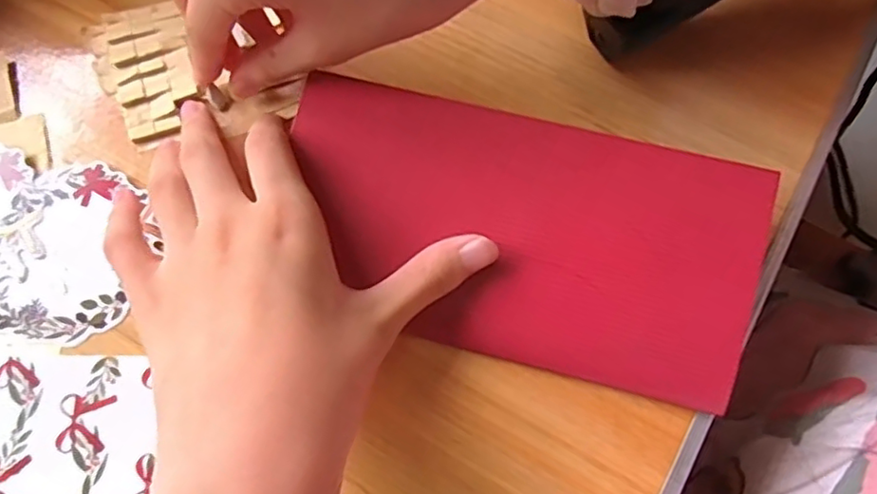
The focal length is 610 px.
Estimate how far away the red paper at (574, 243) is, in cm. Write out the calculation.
Edge pixels: (293, 150), (766, 256)
Real span ≈ 17.0 cm
Span in the image = √((766 − 293)² + (256 − 150)²) = 485 px
Depth = focal length × real span ÷ span in the image = 610 × 17.0 ÷ 485 = 21.4 cm
